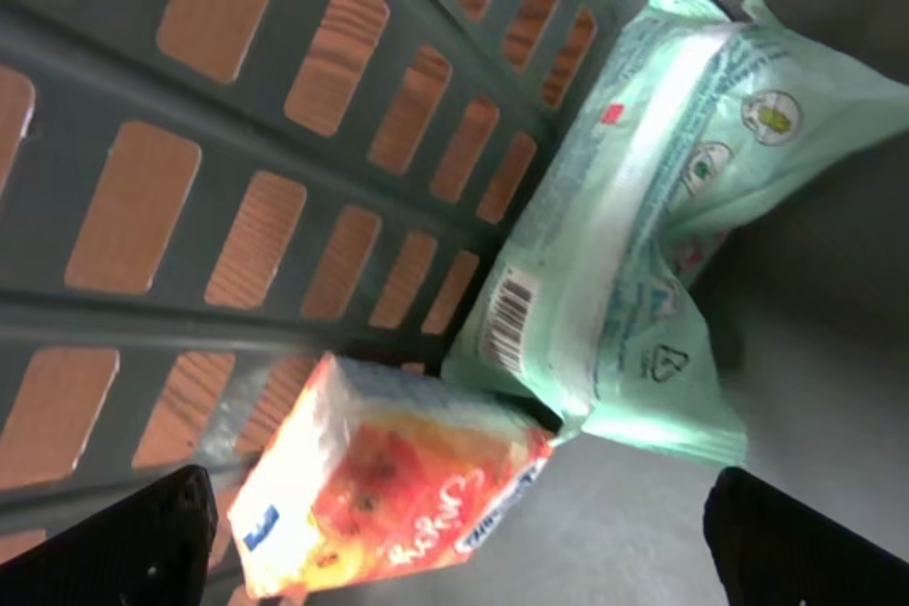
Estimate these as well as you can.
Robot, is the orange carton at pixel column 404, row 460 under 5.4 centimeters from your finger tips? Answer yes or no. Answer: Yes.
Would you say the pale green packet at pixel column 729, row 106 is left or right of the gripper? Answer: Right.
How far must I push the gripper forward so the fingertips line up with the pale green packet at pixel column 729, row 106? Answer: 5.2 centimeters.
